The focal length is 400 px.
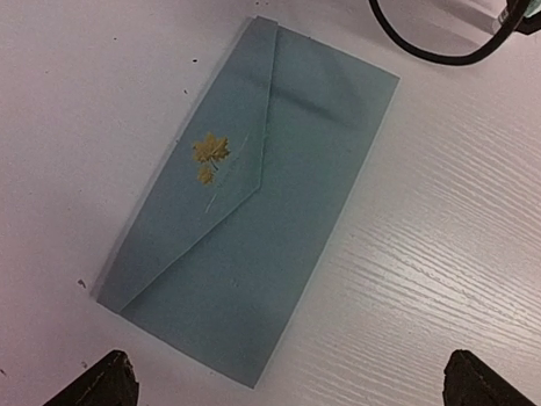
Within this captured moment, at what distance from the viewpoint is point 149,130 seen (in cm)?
25.0

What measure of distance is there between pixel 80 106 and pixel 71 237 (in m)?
0.093

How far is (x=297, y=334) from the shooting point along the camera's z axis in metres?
0.224

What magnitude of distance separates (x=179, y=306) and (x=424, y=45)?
0.243 m

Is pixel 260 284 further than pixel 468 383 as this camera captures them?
Yes

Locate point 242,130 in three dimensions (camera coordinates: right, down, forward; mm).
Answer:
(-18, -46, 246)

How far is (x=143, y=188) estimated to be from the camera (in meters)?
0.243

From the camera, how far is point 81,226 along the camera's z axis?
0.240 m

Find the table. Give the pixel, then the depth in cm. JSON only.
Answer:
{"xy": [489, 194], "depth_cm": 23.5}

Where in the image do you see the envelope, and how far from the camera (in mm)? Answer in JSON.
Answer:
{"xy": [251, 210], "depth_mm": 237}

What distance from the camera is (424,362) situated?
21.8cm

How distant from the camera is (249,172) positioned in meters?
0.240

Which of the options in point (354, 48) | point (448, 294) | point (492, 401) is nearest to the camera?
point (492, 401)

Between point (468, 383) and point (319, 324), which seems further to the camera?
point (319, 324)

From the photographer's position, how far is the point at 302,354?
0.222 meters

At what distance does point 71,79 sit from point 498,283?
0.333 m

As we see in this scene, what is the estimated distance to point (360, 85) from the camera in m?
0.249

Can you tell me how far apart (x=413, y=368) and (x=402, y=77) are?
19.2 cm

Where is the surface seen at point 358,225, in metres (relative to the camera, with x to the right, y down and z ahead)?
(0.053, 0.014, 0.234)
